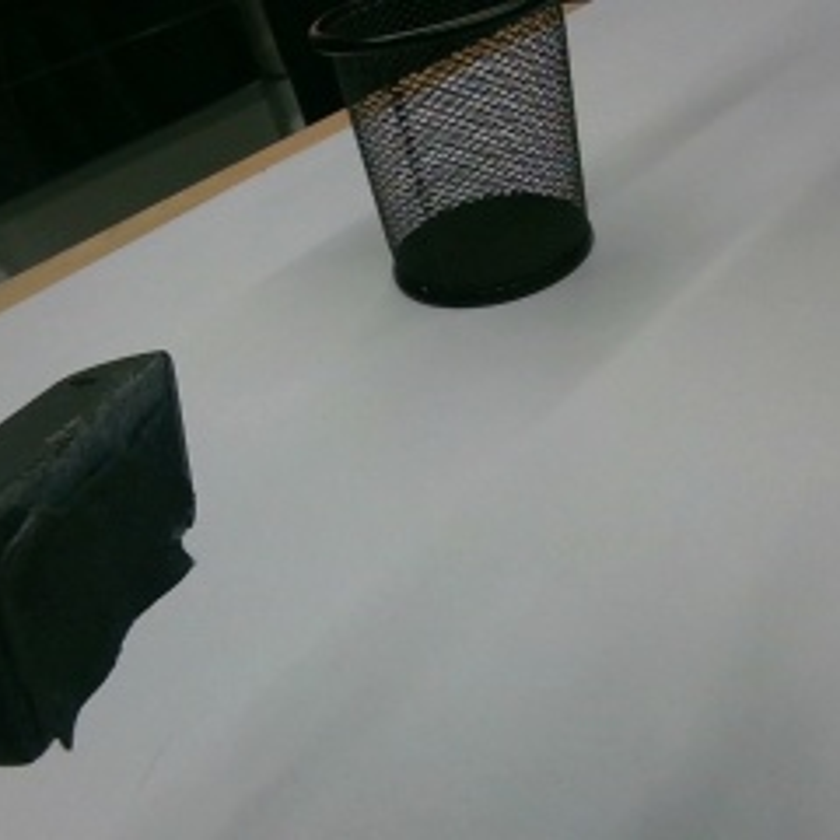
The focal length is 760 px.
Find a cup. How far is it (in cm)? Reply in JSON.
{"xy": [488, 159], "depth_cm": 25.7}
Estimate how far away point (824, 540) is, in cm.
17.9
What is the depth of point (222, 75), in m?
1.771
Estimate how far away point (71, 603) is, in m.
0.067
